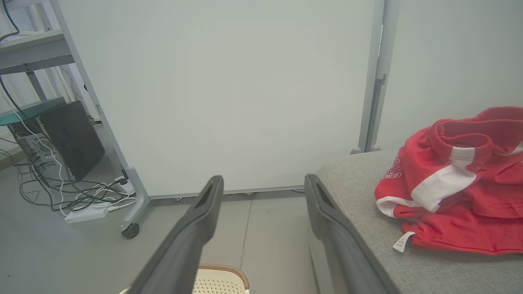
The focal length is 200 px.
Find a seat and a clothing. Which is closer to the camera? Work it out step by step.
Seat: at (359, 196), depth: about 37.5 cm
Clothing: at (453, 183), depth: about 23.2 cm
Compare the depths: 23.2 < 37.5
Closer: clothing
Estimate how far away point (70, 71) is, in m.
2.470
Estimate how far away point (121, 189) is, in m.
1.136
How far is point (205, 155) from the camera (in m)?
0.823
